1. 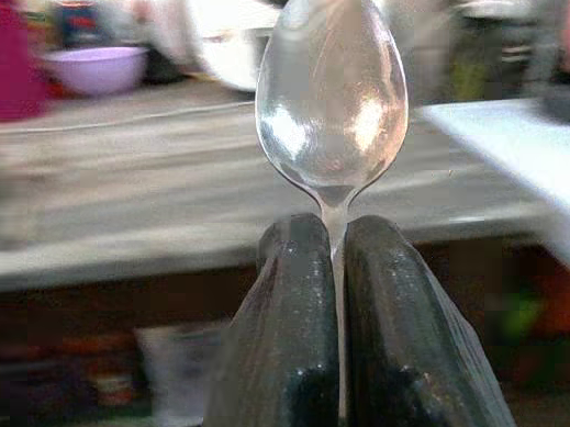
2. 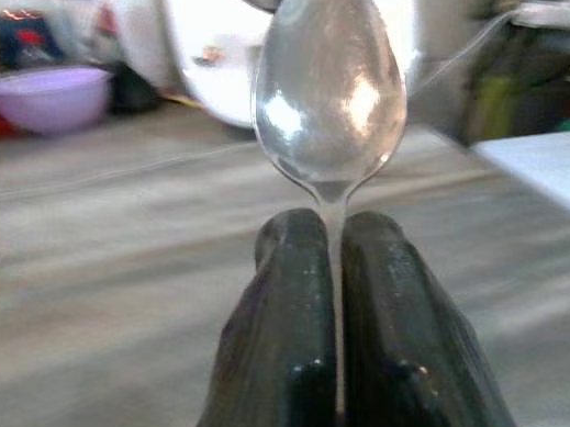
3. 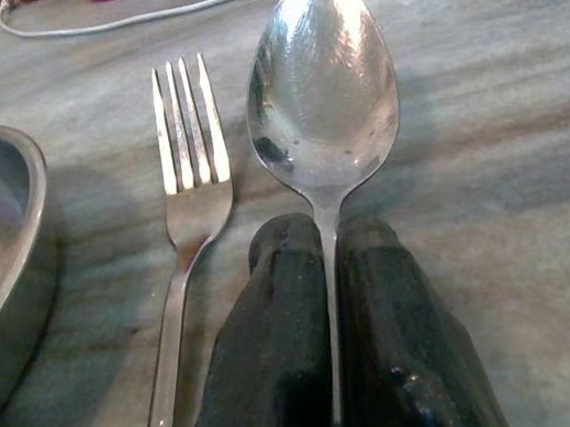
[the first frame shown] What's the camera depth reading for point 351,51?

The estimated depth of point 351,51 from the camera is 0.123 metres.

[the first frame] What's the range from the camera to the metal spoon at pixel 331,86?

The metal spoon at pixel 331,86 sits 0.121 metres from the camera.

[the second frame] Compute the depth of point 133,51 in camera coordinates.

Looking through the camera, point 133,51 is about 0.654 metres away.

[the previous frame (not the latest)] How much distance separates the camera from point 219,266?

Point 219,266 appears at a camera distance of 0.295 metres.

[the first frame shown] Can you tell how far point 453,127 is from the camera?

The camera sees point 453,127 at a depth of 0.534 metres.

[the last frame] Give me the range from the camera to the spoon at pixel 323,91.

From where the picture was taken, the spoon at pixel 323,91 is about 0.124 metres away.

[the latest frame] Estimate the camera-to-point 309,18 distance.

Point 309,18 appears at a camera distance of 0.126 metres.

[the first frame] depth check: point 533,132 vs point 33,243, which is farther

Of point 533,132 and point 33,243, the more remote from the camera is point 533,132.

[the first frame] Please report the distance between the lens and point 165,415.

Measured from the camera, point 165,415 is 0.785 metres away.

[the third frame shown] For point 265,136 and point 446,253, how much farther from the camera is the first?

The range offset of point 265,136 beyond point 446,253 is 0.031 metres.

